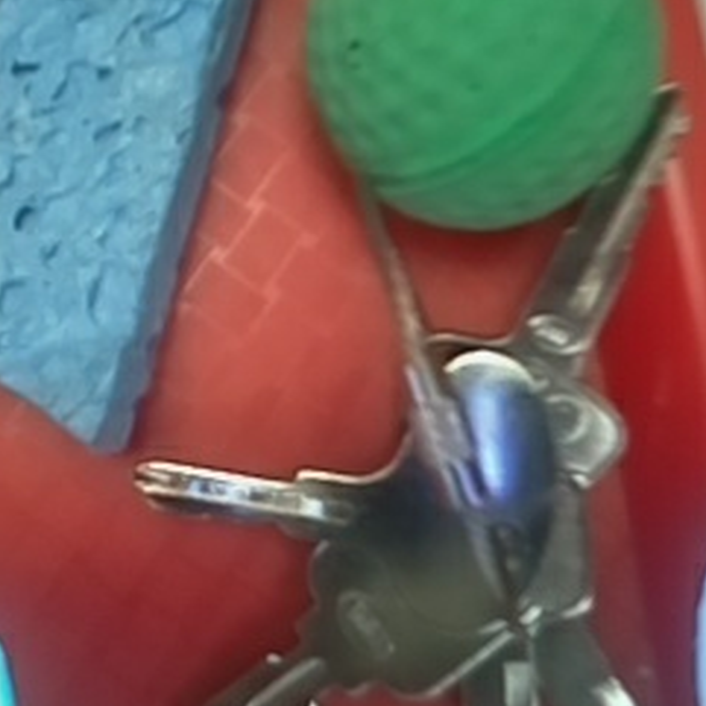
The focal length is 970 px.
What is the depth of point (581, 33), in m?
0.10
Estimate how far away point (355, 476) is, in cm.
12.5
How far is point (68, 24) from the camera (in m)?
0.10
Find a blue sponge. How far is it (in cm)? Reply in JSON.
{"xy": [77, 127], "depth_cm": 10.4}
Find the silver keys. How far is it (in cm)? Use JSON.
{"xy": [458, 563], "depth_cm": 11.8}
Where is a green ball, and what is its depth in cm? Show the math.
Position in the image: (490, 45)
Edges: (306, 45), (663, 45)
Span in the image = 663 − 306 = 357 px
True span ≈ 3.8 cm
Depth = focal length × true span / span in the image = 970 × 3.8 / 357 = 10.3 cm
